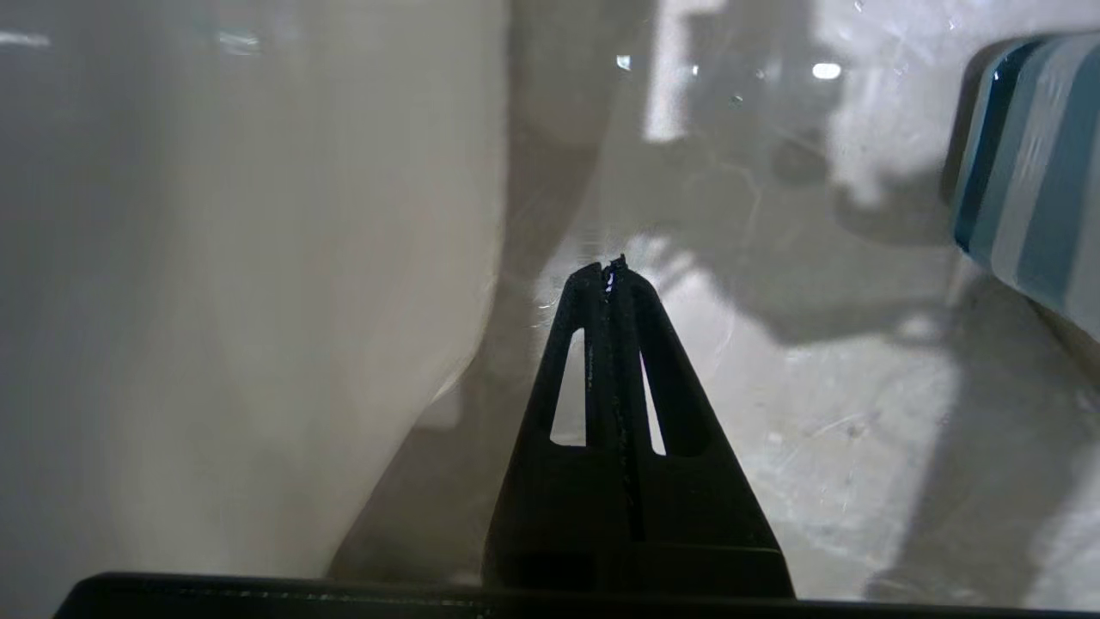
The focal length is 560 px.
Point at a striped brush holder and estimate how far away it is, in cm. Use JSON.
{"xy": [1027, 172], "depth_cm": 22.8}
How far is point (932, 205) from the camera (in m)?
0.277
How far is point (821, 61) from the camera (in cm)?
26.0
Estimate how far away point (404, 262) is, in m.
0.359
